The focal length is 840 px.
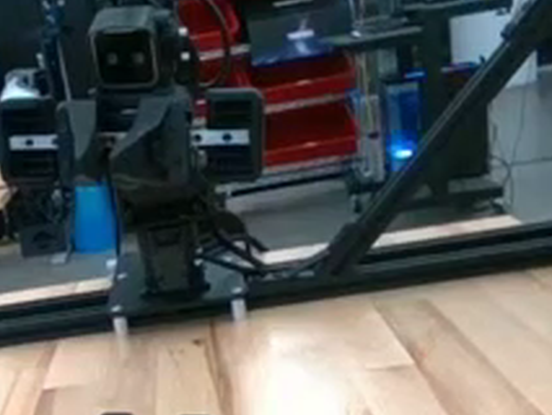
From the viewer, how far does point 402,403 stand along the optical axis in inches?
22.04

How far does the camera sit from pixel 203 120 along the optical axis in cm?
59.8

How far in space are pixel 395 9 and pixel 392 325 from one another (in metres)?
3.58

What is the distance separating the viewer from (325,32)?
4243 millimetres

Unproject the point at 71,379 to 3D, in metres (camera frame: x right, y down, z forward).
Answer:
(-0.163, 0.138, 0.651)

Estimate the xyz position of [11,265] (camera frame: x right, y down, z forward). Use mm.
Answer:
(-1174, 250, 3616)

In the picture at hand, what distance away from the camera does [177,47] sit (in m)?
0.60

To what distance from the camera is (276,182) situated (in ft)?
14.28

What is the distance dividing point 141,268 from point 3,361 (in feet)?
0.58

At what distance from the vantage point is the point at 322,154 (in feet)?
14.11

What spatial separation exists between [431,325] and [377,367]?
3.42 inches

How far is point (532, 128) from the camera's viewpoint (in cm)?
438.4

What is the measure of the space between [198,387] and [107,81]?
0.23m

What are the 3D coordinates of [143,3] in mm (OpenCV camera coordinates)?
(-99, -150, 635)

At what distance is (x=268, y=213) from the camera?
4363 mm

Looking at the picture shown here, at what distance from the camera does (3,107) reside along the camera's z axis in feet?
1.93
